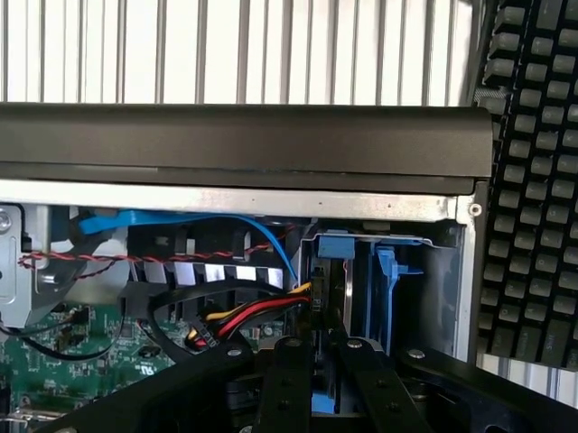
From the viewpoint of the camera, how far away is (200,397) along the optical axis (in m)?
0.089

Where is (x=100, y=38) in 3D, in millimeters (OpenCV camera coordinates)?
(-183, -177, 341)

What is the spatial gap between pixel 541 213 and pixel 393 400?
261 mm

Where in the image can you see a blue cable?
(221, 217)

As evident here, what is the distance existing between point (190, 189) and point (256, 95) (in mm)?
204

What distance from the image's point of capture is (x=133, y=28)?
33.7cm

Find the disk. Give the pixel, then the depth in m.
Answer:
(339,247), 0.159 m

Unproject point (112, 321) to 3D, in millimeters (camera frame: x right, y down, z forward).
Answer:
(-163, 94, 327)

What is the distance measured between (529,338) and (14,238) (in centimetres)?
38.4

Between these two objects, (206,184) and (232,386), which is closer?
(232,386)

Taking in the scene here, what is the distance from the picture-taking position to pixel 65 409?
33.6cm

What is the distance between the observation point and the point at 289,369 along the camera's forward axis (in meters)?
0.090

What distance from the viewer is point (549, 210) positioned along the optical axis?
26.7 centimetres

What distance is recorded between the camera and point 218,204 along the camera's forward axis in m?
0.153

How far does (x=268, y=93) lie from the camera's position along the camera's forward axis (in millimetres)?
327

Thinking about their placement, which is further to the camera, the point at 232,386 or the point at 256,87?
the point at 256,87

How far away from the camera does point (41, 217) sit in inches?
6.72

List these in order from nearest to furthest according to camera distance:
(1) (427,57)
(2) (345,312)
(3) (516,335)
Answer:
(2) (345,312) → (3) (516,335) → (1) (427,57)

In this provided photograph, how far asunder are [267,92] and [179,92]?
3.35 inches
